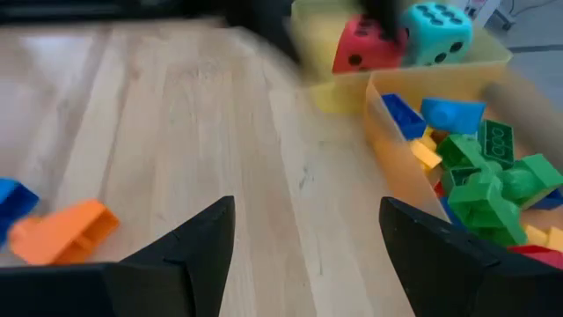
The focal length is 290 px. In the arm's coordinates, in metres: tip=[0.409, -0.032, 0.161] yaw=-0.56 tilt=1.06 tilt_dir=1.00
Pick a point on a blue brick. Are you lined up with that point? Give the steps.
Blue brick: at (411, 123)
Where the gripper would land, going straight down: (291, 311)
Error right in the picture ≈ 0.124 m
Error up in the picture ≈ 0.162 m
Picture right, in the arm's axes = (cos(yaw), sin(yaw)) = (cos(-0.56), sin(-0.56)) = (0.847, -0.531)
Picture up, in the arm's axes = (-sin(yaw), cos(yaw)) = (0.531, 0.847)
Move = error right · picture right + error up · picture up = 0.124 · (0.847, -0.531) + 0.162 · (0.531, 0.847) = (0.191, 0.071) m
New position = tip + move = (0.409, -0.032) + (0.191, 0.071) = (0.600, 0.039) m
Distance to move = √(0.191² + 0.071²) = 0.204 m
Lined up (within 0.02 m)? 0.204 ≥ 0.02, so no
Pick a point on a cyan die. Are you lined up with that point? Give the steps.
Cyan die: at (436, 23)
Where the gripper would land, going straight down: (291, 311)
Error right in the picture ≈ 0.187 m
Error up in the picture ≈ 0.311 m
Picture right, in the arm's axes = (cos(yaw), sin(yaw)) = (cos(-0.56), sin(-0.56)) = (0.847, -0.531)
Picture up, in the arm's axes = (-sin(yaw), cos(yaw)) = (0.531, 0.847)
Move = error right · picture right + error up · picture up = 0.187 · (0.847, -0.531) + 0.311 · (0.531, 0.847) = (0.324, 0.164) m
New position = tip + move = (0.409, -0.032) + (0.324, 0.164) = (0.733, 0.132) m
Distance to move = √(0.324² + 0.164²) = 0.363 m
Lined up (within 0.02 m)? 0.363 ≥ 0.02, so no
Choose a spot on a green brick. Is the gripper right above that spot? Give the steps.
Green brick: at (495, 132)
Where the gripper would land, going straight down: (291, 311)
Error right in the picture ≈ 0.244 m
Error up in the picture ≈ 0.186 m
Picture right, in the arm's axes = (cos(yaw), sin(yaw)) = (cos(-0.56), sin(-0.56)) = (0.847, -0.531)
Picture up, in the arm's axes = (-sin(yaw), cos(yaw)) = (0.531, 0.847)
Move = error right · picture right + error up · picture up = 0.244 · (0.847, -0.531) + 0.186 · (0.531, 0.847) = (0.305, 0.028) m
New position = tip + move = (0.409, -0.032) + (0.305, 0.028) = (0.714, -0.004) m
Distance to move = √(0.305² + 0.028²) = 0.306 m
Lined up (within 0.02 m)? 0.306 ≥ 0.02, so no
